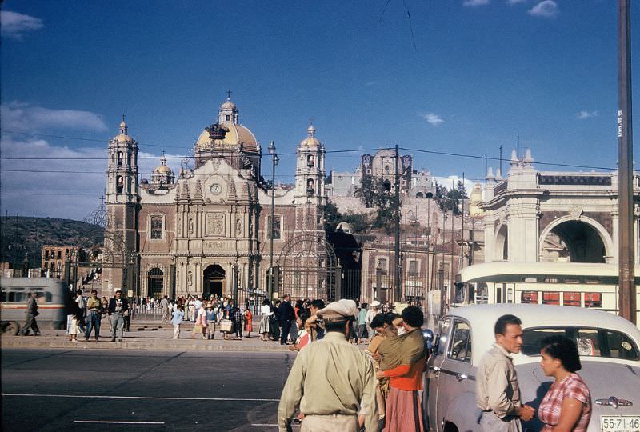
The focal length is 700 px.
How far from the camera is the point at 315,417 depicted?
4863mm

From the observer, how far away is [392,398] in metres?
7.45

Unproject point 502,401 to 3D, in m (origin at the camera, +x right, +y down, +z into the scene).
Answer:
(1.36, 1.38, 5.26)

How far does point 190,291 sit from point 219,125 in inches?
606

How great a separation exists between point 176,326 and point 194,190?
116 ft

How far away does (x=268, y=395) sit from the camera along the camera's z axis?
1277cm

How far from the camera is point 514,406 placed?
17.5 feet

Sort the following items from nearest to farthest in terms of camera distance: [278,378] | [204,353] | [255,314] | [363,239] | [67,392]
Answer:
[67,392] < [278,378] < [204,353] < [255,314] < [363,239]

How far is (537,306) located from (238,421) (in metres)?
5.27

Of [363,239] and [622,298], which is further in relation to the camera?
[363,239]

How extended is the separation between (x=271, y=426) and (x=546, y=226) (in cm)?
2436

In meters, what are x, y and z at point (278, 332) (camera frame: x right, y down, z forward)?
(-1.53, 4.33, 26.17)

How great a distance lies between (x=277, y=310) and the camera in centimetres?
2575

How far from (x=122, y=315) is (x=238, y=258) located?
3499 cm

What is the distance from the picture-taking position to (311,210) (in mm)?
59438

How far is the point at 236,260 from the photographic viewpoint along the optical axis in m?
57.4

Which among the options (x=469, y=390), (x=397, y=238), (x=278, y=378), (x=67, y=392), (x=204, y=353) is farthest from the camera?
(x=397, y=238)

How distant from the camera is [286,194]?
199 ft

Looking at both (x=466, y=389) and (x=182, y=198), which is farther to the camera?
(x=182, y=198)

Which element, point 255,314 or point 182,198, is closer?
point 255,314

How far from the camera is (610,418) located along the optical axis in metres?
5.40

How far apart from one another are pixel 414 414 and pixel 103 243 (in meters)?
55.6

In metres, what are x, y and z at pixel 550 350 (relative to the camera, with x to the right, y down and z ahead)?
(1.60, 0.94, 4.89)
